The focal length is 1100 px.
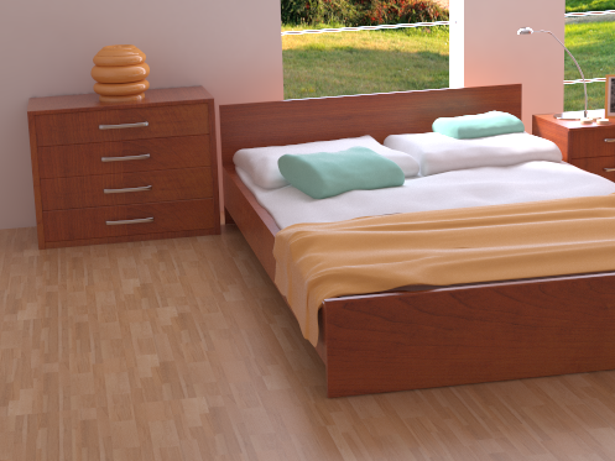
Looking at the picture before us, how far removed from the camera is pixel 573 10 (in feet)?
24.4

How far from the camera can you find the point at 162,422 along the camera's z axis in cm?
309

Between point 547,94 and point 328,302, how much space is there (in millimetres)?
2778

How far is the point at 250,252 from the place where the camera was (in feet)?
15.2

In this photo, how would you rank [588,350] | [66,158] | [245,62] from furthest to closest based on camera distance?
[245,62]
[66,158]
[588,350]

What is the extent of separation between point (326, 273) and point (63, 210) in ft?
6.03

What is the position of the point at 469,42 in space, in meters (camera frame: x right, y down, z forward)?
(0.78, -0.91, 5.38)

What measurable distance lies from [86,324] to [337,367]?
3.52ft

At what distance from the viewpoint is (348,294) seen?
321 centimetres

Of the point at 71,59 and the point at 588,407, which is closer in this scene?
the point at 588,407

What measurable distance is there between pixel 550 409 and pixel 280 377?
0.78 m

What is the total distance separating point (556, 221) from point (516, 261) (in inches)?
16.0

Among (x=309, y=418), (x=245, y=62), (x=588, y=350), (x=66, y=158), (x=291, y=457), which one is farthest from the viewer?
(x=245, y=62)

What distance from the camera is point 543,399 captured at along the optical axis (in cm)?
321

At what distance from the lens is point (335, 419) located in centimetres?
310

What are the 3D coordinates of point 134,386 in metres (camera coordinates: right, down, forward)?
(-0.53, 0.47, 3.33)

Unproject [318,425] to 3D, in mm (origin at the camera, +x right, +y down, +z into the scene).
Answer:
(27, 532, 3063)

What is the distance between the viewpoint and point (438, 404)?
10.5ft

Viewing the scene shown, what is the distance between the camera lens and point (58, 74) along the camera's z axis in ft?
16.3

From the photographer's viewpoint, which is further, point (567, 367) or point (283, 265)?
point (283, 265)

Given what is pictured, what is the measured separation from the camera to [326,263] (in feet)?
11.2

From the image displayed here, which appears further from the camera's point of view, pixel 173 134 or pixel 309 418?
pixel 173 134

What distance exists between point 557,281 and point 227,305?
4.09 feet
